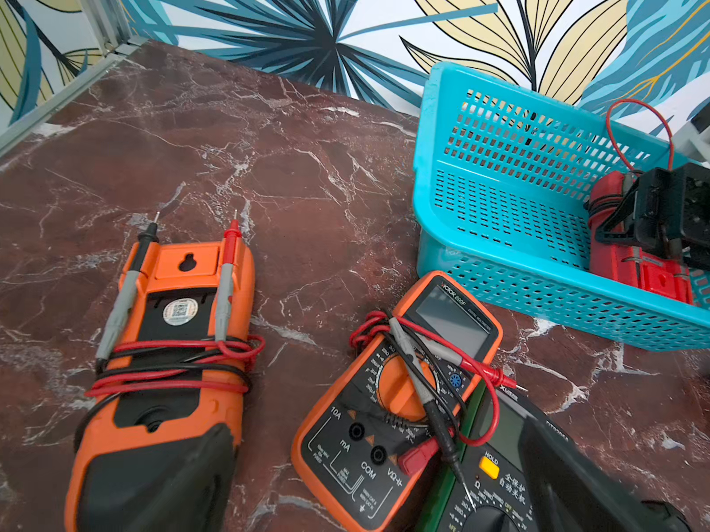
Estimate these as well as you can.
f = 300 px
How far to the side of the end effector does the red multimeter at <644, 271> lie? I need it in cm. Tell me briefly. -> Should be 25.0 centimeters right.
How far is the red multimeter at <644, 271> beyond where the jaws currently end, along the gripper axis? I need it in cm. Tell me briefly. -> About 18.4 centimeters along the axis.
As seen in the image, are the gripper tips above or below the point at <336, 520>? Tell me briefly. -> In the image, the gripper tips are above the point at <336, 520>.
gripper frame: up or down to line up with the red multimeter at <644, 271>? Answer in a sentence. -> It's down in the gripper's frame.
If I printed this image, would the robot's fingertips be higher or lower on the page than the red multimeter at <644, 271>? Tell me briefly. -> The robot's fingertips are lower in the image.
